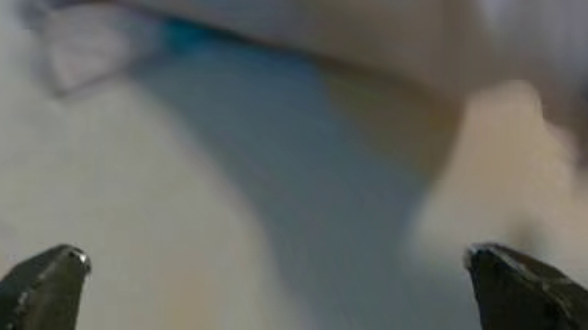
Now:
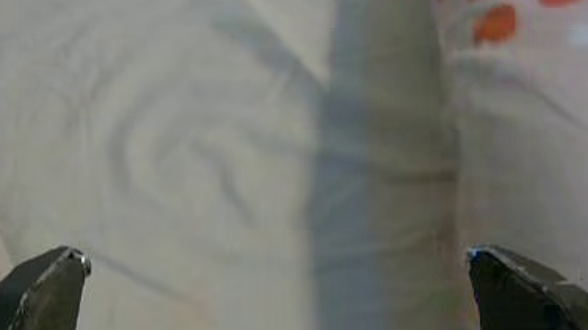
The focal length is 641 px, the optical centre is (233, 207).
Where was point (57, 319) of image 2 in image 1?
on the gripper
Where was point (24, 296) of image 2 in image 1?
on the gripper
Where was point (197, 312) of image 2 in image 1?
out of view
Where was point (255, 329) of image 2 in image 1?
[48, 225]
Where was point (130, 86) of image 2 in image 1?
out of view
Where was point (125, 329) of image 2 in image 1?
out of view
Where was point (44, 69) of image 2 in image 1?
out of view
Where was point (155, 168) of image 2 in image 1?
out of view
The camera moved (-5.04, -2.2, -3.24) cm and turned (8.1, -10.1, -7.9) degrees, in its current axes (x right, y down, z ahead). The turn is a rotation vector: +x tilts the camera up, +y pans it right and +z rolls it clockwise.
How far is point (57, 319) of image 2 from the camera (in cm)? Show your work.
Match in image 1: it moves with the camera, so can't triangulate
Estimated depth ≈ 9.4 cm
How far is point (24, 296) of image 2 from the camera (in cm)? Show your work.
Match in image 1: it moves with the camera, so can't triangulate
Estimated depth ≈ 8.6 cm
